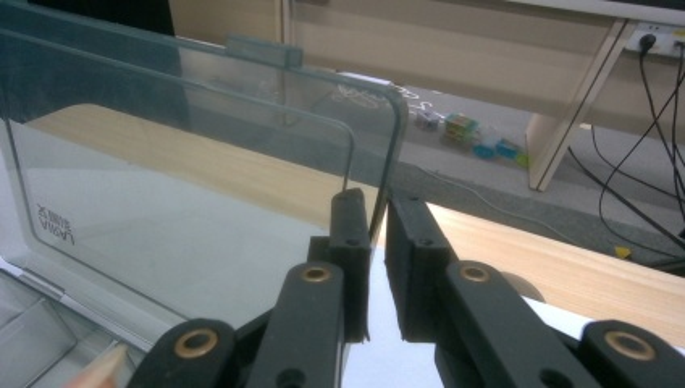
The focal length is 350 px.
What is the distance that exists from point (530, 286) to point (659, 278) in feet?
0.393

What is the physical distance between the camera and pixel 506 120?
2009 mm

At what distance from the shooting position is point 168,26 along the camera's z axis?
1140 millimetres

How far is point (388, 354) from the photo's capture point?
7.96 inches

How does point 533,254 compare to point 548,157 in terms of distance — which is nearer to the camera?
point 533,254

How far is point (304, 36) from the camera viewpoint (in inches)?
58.43

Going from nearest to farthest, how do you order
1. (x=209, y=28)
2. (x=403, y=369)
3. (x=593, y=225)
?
(x=403, y=369) → (x=593, y=225) → (x=209, y=28)

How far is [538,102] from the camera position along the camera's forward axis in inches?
52.26

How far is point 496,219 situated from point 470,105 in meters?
1.012

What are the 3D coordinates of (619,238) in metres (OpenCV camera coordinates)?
(1.026, 0.163, 1.289)

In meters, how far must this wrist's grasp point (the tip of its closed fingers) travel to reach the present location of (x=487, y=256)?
0.222

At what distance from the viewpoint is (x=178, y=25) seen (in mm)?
1642

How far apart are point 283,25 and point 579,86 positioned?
1.149 meters

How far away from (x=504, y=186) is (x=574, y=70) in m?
0.507

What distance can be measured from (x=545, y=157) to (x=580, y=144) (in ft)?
1.818

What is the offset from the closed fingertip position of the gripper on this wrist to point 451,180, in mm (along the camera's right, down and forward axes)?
(461, -67, 1398)

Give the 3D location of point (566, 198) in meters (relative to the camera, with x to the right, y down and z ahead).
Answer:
(0.937, 0.016, 1.460)

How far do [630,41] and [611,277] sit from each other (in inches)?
46.12

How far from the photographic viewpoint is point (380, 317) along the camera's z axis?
22.0cm

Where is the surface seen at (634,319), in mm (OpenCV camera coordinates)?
(217, 93, 259)

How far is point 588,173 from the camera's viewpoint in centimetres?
162.1

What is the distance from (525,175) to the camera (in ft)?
5.197

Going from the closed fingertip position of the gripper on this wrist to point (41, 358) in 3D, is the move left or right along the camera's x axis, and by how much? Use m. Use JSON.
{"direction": "left", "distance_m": 0.169}

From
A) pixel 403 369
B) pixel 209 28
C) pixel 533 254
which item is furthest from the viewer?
pixel 209 28

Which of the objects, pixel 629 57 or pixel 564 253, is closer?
pixel 564 253

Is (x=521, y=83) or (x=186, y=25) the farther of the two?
(x=186, y=25)

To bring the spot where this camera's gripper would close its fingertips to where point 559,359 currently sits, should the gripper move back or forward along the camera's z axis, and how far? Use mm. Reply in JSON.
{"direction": "back", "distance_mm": 63}
